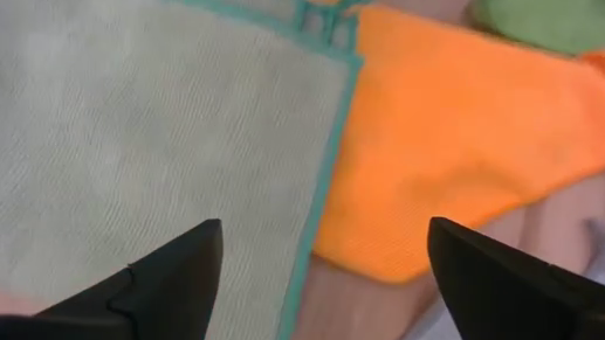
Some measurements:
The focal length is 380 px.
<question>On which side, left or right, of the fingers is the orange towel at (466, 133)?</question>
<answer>Right</answer>
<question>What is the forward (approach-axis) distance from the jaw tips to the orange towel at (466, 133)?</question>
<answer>Around 11.3 cm</answer>
